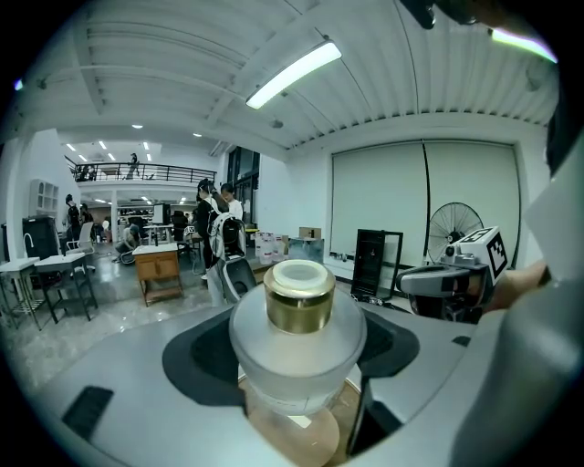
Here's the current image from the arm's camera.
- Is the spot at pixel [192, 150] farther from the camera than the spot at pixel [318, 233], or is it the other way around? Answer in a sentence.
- Of the pair the spot at pixel [192, 150] and the spot at pixel [318, 233], the one farther out is the spot at pixel [192, 150].
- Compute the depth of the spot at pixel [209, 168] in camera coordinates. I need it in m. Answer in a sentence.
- From the viewpoint of this photo, the spot at pixel [209, 168] is 5.82 meters away.
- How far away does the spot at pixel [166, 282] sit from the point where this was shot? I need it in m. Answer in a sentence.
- Judging by eye, the spot at pixel [166, 282] is 1.72 meters from the camera.
